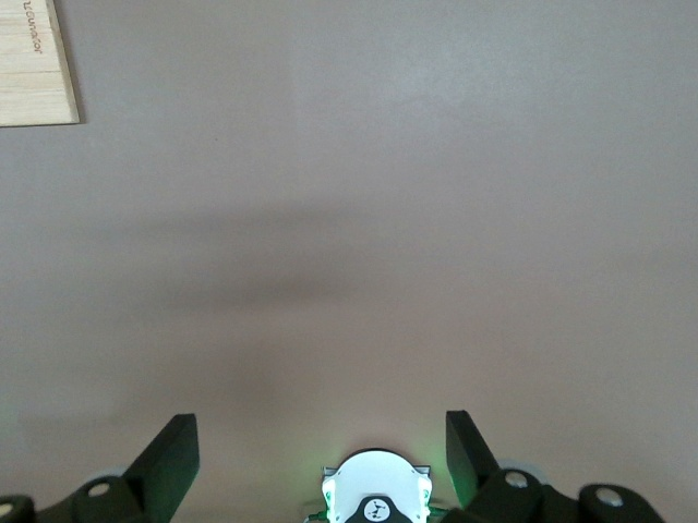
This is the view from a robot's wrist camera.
pixel 39,313 depth: 25.8 inches
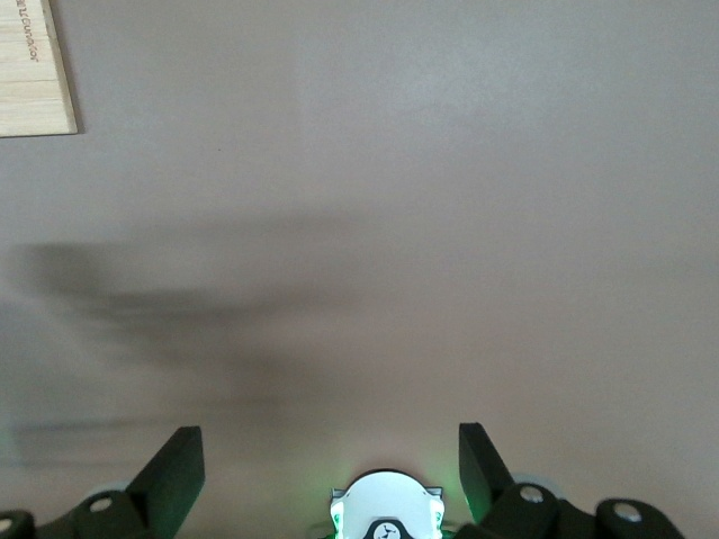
pixel 320,21 depth: 20.6 inches
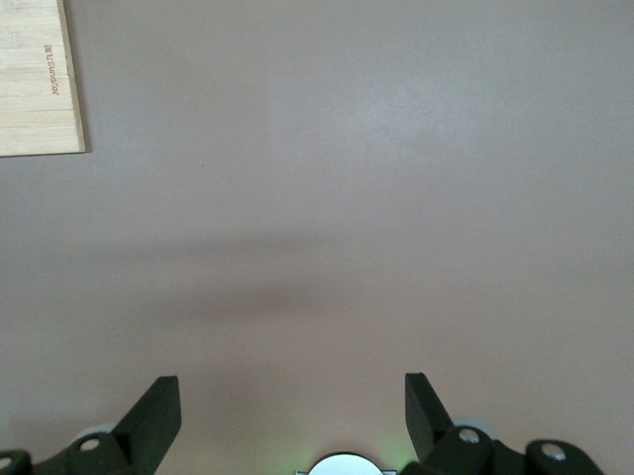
pixel 273,214 depth: 23.8 inches
